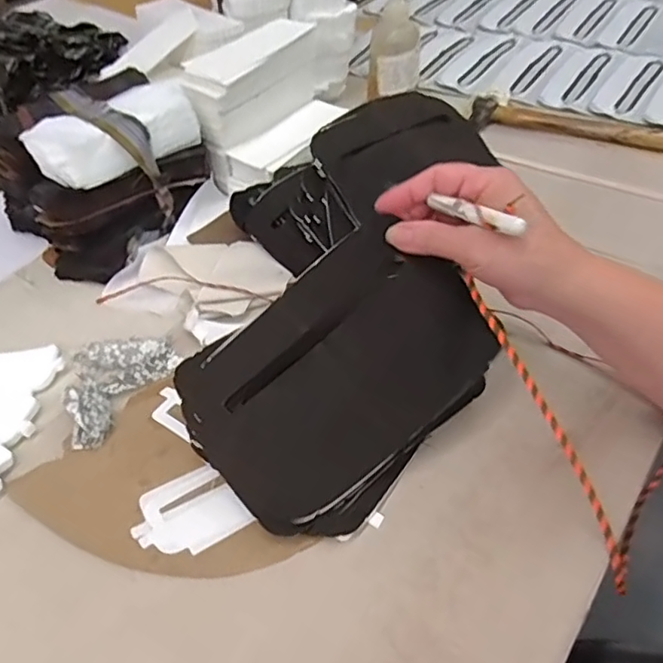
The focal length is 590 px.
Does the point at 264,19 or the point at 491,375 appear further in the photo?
the point at 264,19

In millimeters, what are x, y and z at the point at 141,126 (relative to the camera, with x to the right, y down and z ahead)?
(-173, -186, 532)

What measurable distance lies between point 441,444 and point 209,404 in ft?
0.52

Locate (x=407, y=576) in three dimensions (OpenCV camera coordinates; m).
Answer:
(0.044, 0.142, 0.339)

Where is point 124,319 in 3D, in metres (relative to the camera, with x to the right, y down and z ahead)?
(-0.186, -0.010, 0.522)

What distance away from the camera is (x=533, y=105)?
2.421ft

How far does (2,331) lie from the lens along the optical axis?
532 millimetres

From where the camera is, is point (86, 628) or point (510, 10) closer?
point (86, 628)

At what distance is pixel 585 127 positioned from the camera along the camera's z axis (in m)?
0.68

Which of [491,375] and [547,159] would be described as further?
[547,159]

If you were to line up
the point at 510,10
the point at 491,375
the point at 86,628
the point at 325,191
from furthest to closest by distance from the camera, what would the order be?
1. the point at 510,10
2. the point at 325,191
3. the point at 491,375
4. the point at 86,628

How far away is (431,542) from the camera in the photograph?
35.4 cm

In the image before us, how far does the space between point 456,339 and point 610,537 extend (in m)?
0.14

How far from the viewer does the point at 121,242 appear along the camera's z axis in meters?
0.57

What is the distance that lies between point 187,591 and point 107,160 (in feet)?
1.23

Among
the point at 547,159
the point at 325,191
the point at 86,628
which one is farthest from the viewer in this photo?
the point at 547,159

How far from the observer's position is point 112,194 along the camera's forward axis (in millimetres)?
548

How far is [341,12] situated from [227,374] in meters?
0.53

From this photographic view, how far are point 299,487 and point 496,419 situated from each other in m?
0.14

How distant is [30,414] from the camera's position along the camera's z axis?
0.43m

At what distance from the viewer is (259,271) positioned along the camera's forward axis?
54.4 cm

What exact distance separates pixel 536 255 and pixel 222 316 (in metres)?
0.26

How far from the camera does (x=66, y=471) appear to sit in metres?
0.40
